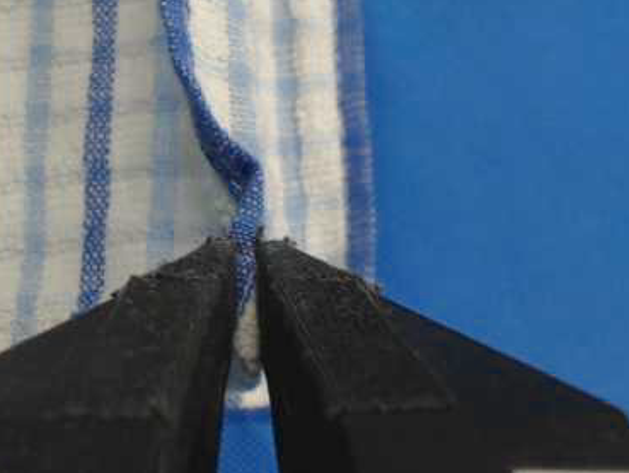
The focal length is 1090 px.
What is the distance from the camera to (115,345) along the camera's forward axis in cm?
10.0

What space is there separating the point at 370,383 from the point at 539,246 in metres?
0.161

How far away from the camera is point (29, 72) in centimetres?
22.2

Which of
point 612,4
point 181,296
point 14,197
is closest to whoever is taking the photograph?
point 181,296

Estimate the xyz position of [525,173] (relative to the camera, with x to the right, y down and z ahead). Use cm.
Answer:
(4.7, -1.4, 24.8)

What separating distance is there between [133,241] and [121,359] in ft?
0.390

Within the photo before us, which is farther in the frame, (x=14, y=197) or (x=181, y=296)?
(x=14, y=197)

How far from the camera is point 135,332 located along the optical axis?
10.4 centimetres

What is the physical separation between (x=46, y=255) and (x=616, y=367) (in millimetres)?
126

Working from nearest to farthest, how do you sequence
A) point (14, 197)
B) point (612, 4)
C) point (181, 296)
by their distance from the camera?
point (181, 296)
point (14, 197)
point (612, 4)

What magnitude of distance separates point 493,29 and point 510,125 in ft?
0.078

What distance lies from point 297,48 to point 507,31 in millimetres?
58

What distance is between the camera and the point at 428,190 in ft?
0.797

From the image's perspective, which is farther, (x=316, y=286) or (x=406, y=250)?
(x=406, y=250)

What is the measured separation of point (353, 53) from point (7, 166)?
7.6 cm

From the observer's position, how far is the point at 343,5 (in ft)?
0.764

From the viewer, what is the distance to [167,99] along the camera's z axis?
0.710ft

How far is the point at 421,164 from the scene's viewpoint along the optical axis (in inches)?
9.59

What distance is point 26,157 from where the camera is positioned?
218mm

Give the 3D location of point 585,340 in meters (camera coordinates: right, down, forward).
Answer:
(0.059, 0.023, 0.244)

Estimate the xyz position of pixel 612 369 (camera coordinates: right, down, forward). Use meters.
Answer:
(0.065, 0.029, 0.245)

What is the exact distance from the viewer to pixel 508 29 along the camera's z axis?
257mm
